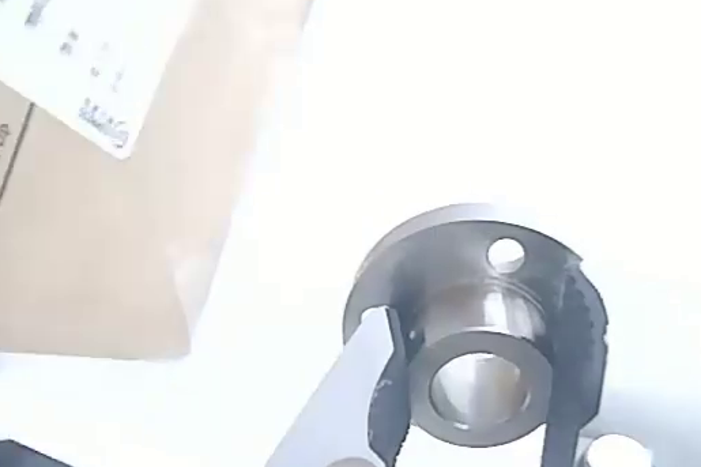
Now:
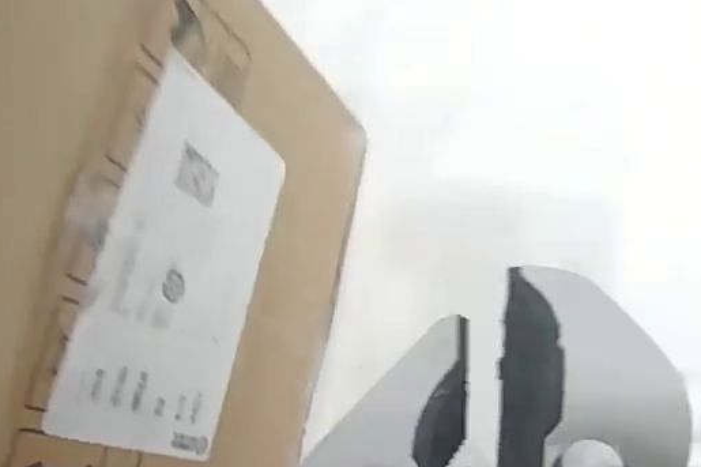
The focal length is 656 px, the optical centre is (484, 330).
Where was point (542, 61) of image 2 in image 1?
out of view
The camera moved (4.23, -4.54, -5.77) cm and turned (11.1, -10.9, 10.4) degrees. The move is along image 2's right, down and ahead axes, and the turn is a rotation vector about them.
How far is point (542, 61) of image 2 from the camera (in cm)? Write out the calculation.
Match in image 1: out of view, so can't triangulate
Estimated depth ~ 34.0 cm
